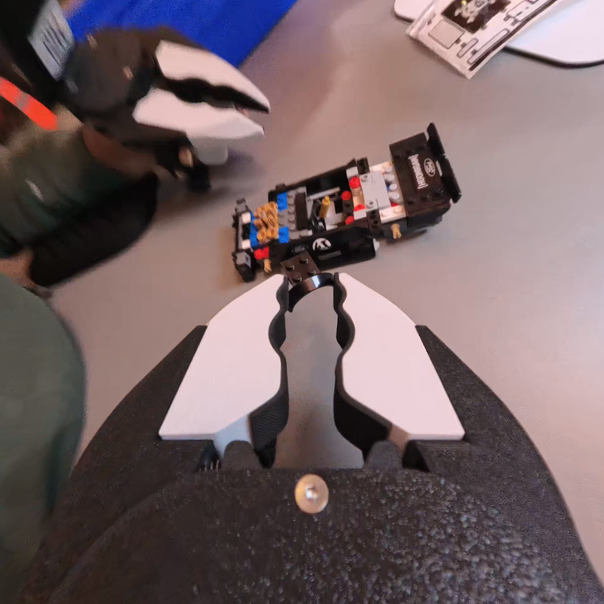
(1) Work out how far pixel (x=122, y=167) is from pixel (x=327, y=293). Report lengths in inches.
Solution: 9.8 inches
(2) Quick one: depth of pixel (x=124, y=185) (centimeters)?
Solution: 31.5 centimeters
